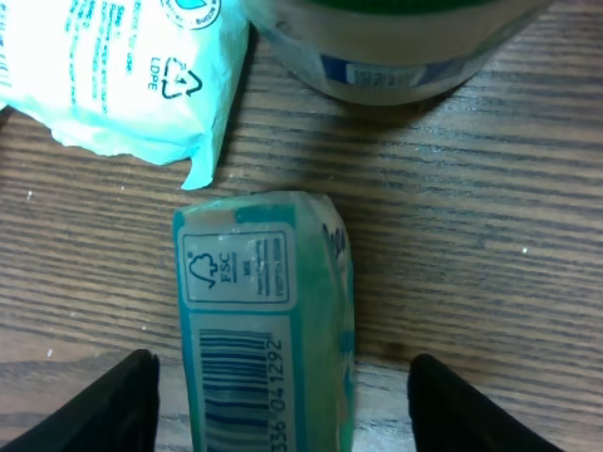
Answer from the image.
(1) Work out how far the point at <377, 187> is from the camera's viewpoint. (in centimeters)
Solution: 11.0 cm
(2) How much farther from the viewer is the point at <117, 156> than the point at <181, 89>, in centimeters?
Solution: 2.5 cm
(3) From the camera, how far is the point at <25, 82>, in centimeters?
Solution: 9.6 cm
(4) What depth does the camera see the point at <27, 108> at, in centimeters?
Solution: 10.3 cm
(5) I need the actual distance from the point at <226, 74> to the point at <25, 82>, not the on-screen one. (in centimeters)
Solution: 4.9 cm
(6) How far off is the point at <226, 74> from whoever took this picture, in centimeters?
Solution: 9.8 cm
